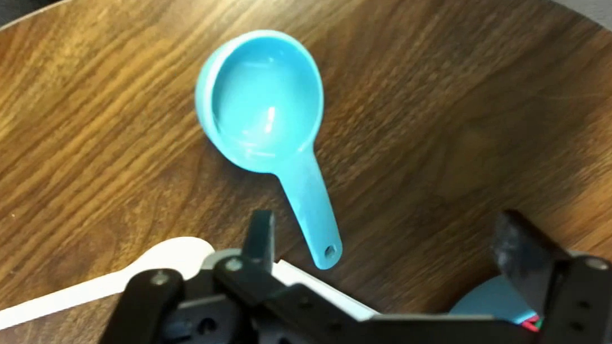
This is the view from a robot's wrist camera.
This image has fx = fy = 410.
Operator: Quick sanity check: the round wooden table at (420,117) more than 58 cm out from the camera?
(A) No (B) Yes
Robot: (A) No
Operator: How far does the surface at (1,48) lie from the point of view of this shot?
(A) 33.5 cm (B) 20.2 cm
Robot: (B) 20.2 cm
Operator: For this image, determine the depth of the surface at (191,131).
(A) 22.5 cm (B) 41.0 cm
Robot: (A) 22.5 cm
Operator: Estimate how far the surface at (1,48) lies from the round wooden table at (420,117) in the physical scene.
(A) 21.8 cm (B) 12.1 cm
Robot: (A) 21.8 cm
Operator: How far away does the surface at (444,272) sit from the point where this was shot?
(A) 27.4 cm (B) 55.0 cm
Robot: (A) 27.4 cm
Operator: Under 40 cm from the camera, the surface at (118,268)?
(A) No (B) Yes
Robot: (B) Yes
